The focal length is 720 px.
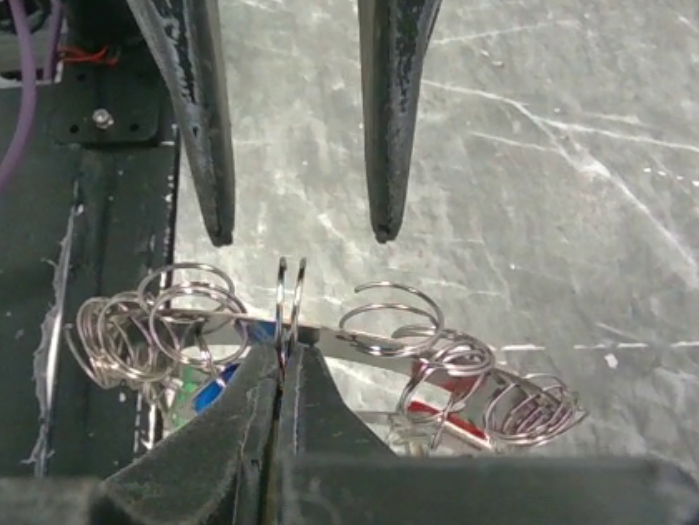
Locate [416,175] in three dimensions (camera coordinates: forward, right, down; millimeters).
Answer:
(457, 42, -54)

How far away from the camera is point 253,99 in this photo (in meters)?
0.481

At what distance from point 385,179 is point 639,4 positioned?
0.435m

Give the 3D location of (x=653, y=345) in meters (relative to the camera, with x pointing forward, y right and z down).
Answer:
(0.416, 0.172, 0.047)

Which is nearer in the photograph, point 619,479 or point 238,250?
point 619,479

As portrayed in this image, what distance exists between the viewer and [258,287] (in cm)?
43.3

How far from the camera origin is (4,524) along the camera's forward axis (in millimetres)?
31

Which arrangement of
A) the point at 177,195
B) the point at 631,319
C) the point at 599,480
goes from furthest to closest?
the point at 177,195
the point at 631,319
the point at 599,480

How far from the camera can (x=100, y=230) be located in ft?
1.463

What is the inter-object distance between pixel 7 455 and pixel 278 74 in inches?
11.47

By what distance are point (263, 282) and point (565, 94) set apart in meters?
0.230

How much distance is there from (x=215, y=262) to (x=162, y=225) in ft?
0.140

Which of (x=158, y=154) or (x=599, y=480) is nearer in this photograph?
(x=599, y=480)

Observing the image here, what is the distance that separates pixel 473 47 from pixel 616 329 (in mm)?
208

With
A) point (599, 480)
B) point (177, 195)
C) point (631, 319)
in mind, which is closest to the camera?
point (599, 480)

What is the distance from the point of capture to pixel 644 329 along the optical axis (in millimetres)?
420

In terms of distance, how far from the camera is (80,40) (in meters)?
0.471

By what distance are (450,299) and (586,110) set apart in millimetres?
157

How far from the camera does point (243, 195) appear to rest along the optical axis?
45.6cm

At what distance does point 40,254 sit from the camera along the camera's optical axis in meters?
0.439

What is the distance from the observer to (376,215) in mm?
148

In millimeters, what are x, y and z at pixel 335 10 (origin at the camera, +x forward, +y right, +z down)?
(505, -11, -175)

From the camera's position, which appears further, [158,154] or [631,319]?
[158,154]
